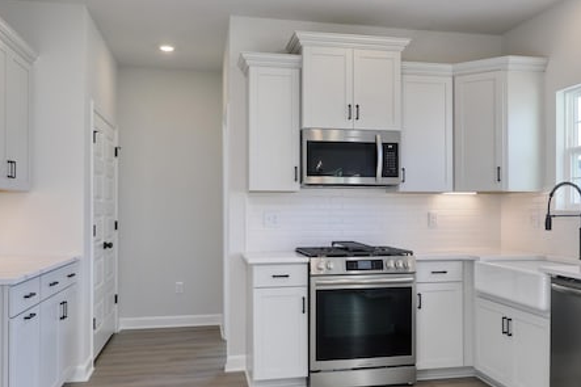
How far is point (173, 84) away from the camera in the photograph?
19.7ft

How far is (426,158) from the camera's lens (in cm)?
426

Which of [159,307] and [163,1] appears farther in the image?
[159,307]

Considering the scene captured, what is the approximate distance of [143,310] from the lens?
19.3 ft

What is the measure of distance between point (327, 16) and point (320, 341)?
2483 mm

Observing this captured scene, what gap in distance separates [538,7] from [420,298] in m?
2.37

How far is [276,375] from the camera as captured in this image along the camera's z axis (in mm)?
3719

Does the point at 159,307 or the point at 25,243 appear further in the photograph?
the point at 159,307

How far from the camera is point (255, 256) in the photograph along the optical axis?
3.94 meters

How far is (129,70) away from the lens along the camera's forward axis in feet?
19.5

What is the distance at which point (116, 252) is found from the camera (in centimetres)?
567

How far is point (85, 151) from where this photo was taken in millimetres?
4191

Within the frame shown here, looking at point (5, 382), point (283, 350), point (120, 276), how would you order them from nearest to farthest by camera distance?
point (5, 382), point (283, 350), point (120, 276)

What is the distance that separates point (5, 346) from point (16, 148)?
1.50 metres

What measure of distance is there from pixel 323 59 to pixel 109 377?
2842 millimetres

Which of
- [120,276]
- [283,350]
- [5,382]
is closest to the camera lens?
[5,382]

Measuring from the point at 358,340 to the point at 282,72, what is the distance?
2003 millimetres

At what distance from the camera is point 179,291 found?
593 centimetres

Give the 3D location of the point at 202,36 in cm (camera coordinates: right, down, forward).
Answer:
(-76, -137, 485)

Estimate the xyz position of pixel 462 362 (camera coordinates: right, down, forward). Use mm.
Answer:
(1262, 1243, 3933)

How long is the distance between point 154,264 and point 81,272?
179cm

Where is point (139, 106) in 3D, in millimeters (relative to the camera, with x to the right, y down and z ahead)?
(-1594, -917, 5946)
